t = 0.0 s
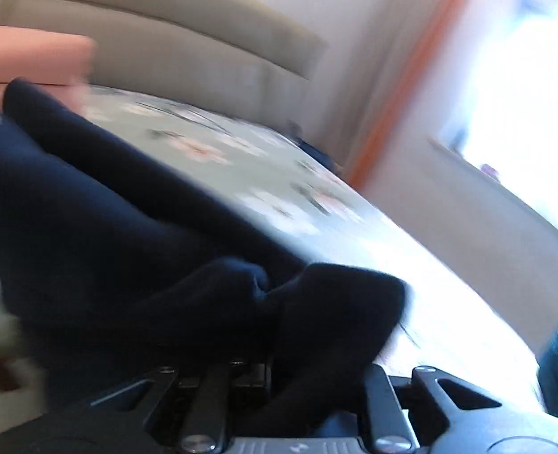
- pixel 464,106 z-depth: 1.62m
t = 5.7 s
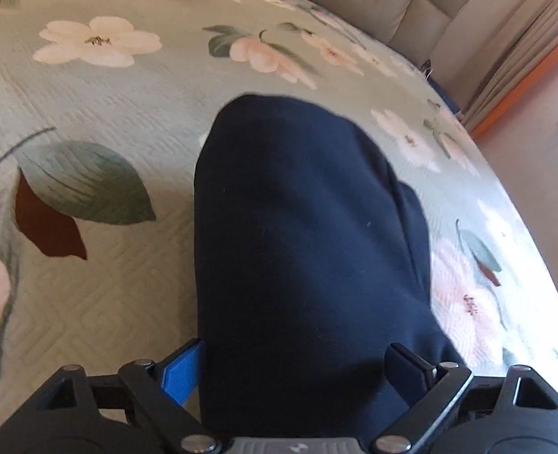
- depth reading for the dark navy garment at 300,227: 0.17m
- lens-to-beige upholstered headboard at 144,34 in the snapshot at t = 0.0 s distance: 1.18m
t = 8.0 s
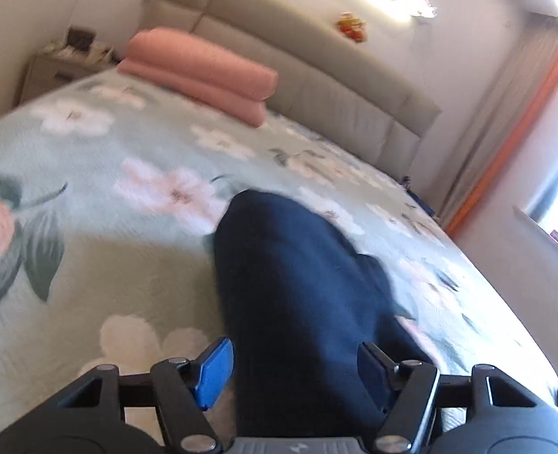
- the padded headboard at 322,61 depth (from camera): 1.69m
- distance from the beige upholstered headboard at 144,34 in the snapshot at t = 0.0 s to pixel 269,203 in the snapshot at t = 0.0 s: 1.02m
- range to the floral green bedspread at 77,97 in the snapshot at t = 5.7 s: 0.27m
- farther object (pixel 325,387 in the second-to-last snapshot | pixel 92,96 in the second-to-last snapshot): pixel 92,96 in the second-to-last snapshot
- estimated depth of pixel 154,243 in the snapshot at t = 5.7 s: 0.22m
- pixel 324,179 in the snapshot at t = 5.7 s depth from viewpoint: 0.20m
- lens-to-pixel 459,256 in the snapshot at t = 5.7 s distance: 0.45m
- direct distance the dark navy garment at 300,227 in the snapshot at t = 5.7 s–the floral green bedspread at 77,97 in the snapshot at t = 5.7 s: 0.27m
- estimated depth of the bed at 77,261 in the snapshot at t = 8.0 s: 0.28m
